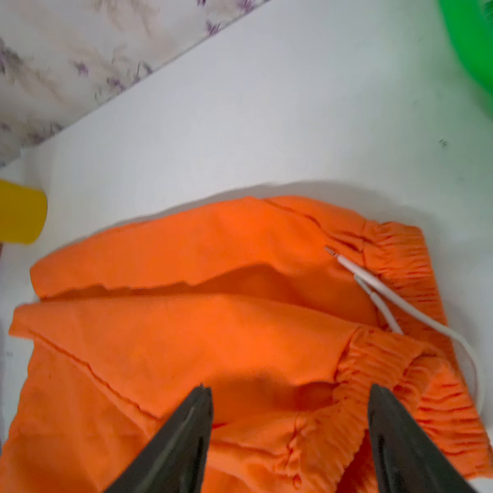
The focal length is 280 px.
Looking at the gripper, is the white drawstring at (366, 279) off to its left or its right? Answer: right
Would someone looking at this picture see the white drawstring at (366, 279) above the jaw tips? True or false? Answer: true
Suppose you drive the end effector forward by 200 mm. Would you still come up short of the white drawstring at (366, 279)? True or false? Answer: false
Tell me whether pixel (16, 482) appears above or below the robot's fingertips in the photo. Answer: below
